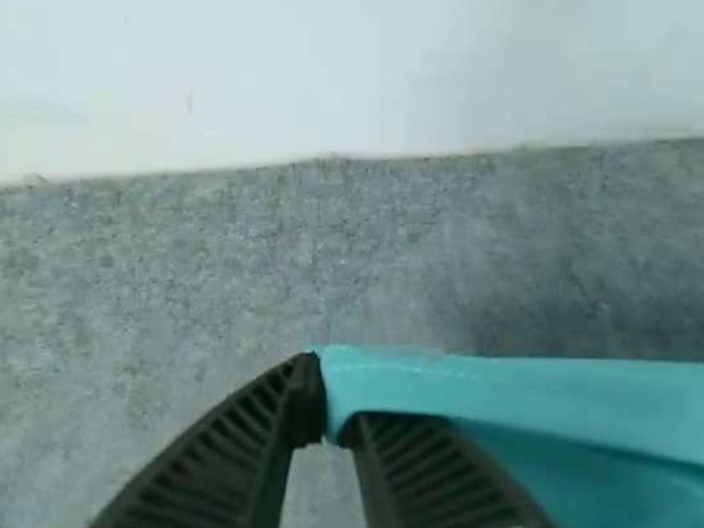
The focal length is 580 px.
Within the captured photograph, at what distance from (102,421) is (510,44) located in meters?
0.259

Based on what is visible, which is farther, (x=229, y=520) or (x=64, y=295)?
(x=64, y=295)

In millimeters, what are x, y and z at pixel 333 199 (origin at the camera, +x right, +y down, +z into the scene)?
(-10, -35, 322)

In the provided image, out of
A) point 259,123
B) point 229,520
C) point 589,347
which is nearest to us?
point 229,520

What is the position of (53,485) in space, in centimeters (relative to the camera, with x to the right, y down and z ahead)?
(-13.9, 10.3, 27.2)

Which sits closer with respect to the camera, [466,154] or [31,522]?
[31,522]

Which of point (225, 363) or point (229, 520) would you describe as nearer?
point (229, 520)

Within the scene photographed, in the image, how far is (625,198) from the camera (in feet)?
0.973

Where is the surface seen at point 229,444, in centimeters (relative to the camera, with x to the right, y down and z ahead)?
(-2.1, 3.1, 10.1)

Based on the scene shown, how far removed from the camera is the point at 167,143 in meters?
0.329

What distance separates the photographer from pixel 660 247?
282 mm

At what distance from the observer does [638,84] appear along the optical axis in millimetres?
280

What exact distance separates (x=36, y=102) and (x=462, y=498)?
1.000 feet

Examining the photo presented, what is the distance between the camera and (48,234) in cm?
34.1

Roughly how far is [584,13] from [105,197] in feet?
0.887

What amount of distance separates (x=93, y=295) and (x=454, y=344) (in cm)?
19.4

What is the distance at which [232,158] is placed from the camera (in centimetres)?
33.8

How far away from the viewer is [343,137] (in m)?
0.319

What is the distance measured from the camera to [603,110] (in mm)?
295

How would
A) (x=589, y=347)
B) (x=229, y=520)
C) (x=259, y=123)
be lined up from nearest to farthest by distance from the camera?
(x=229, y=520), (x=589, y=347), (x=259, y=123)

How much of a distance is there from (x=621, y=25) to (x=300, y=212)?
0.576ft

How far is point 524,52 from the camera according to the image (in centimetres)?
26.5

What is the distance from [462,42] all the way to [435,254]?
100mm
